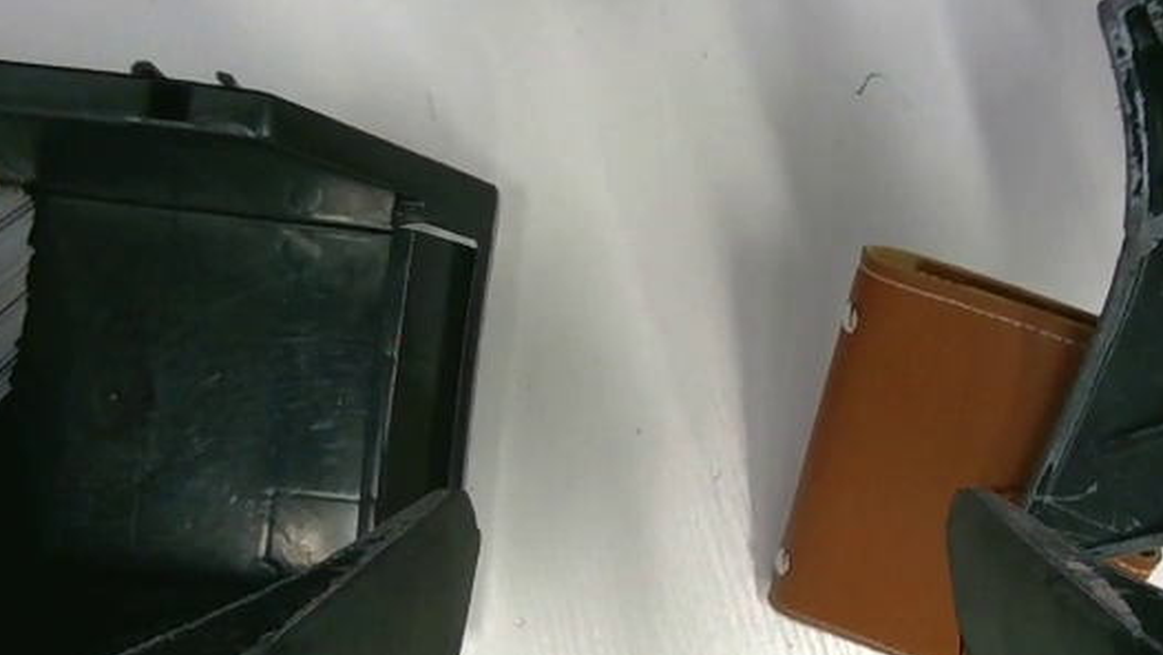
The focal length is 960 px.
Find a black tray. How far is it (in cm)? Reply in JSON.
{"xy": [257, 388], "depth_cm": 24.5}
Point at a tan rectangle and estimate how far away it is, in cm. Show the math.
Pixel: (920, 454)
Opposite edges: (814, 421), (1016, 494)
Span in the image = √((1016 - 814)² + (494 - 421)²) = 215 px
Physical span ≈ 4.9 cm
Distance from the camera = focal length × physical span / span in the image = 960 × 4.9 / 215 = 21.9 cm
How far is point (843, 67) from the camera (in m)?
0.274
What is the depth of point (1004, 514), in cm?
12.7
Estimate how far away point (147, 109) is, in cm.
17.0
